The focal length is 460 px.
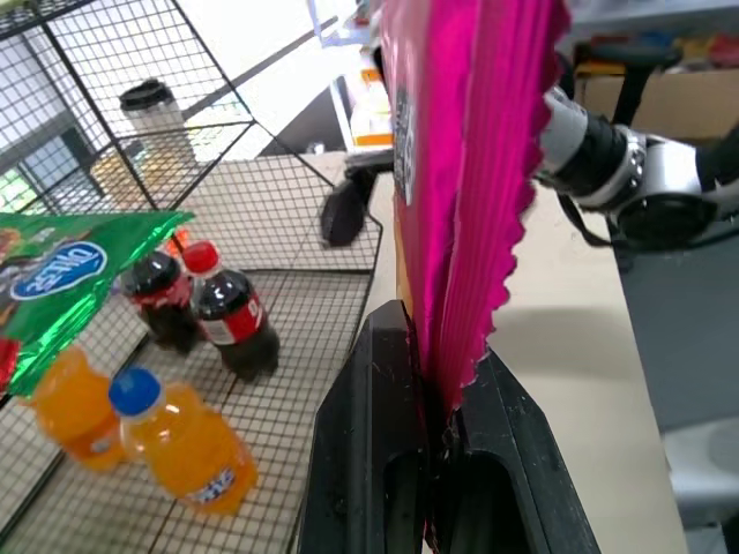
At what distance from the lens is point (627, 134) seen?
0.336m

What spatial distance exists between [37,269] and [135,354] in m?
0.255

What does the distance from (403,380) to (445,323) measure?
11 millimetres

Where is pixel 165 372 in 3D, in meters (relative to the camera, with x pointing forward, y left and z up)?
(0.475, 0.212, -0.098)

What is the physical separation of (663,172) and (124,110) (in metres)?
0.732

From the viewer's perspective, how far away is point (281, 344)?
19.02 inches

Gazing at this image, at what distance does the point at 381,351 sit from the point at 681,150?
36.4 centimetres

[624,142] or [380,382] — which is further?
[624,142]

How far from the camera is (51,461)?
0.427 m

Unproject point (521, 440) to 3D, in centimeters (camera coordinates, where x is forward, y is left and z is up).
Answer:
(6.2, -2.1, -2.2)

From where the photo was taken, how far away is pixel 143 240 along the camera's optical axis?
0.919ft

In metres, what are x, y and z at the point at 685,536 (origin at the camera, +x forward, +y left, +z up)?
(0.295, -0.208, -0.169)

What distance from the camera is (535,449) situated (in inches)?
2.43

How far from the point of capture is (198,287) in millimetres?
393

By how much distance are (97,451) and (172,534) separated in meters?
0.097

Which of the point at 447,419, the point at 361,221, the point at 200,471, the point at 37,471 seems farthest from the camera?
the point at 37,471

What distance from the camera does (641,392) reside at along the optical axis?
37.1 cm

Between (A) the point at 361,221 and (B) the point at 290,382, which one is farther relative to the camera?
(B) the point at 290,382

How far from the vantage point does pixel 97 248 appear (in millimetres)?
277

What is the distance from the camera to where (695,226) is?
1.084 ft

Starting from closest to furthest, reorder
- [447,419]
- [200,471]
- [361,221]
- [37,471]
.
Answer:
[447,419]
[361,221]
[200,471]
[37,471]

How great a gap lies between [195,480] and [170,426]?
5.1 cm

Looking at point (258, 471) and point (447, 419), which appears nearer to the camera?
point (447, 419)
